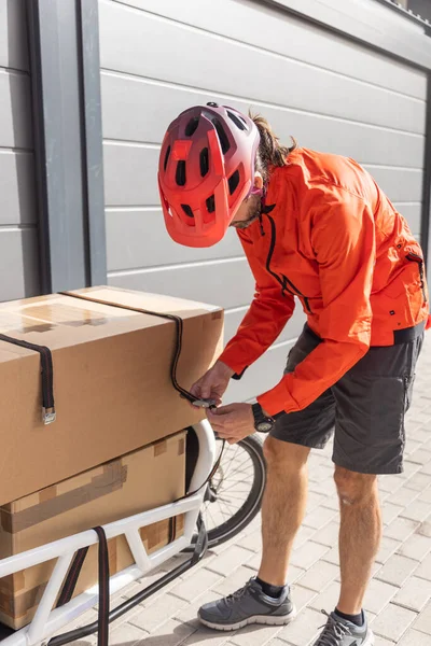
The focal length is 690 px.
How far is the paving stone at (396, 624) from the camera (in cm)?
277.0
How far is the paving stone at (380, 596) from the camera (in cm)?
294.1
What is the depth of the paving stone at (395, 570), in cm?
312.9
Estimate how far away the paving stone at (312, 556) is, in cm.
325.2
